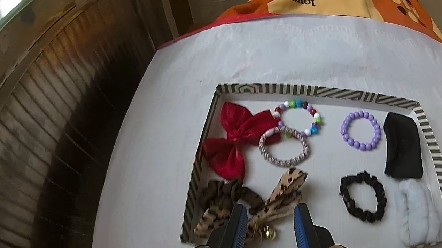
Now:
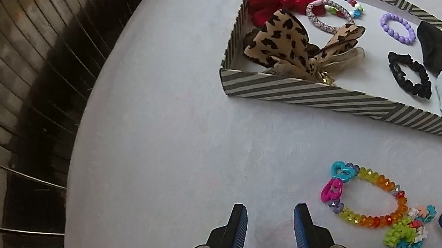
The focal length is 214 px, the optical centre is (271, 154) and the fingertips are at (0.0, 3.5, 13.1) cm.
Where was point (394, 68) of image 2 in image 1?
[343, 197]
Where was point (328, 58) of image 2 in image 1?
[270, 213]
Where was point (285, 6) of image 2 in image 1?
[238, 144]
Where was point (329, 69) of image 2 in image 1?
[272, 222]
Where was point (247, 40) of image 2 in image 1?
[202, 199]
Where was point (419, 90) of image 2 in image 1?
[368, 217]
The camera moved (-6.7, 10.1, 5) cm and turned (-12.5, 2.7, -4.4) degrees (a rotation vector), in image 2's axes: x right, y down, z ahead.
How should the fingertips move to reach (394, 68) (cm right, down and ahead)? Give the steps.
Same point in image 1: (343, 197)
Lens distortion: too large to triangulate
Depth by eye ≈ 19.9 cm
Right of the camera ≈ 13.9 cm
Down from the camera ≈ -9.9 cm
From the fingertips = (right, down, depth) − fingertips = (13.9, -9.9, 19.9) − (0.0, 3.5, 13.1) = (13.9, -13.4, 6.8) cm
Would closing now pinch that exact spot? no
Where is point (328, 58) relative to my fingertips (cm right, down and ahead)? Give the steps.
Same point in image 1: (270, 213)
Lens distortion: too large to triangulate
Depth by eye ≈ 18.0 cm
Right of the camera ≈ 5.4 cm
Down from the camera ≈ -9.0 cm
From the fingertips = (right, down, depth) − fingertips = (5.4, -9.0, 18.0) − (0.0, 3.5, 13.1) = (5.4, -12.5, 4.9) cm
Would closing now pinch that exact spot? no
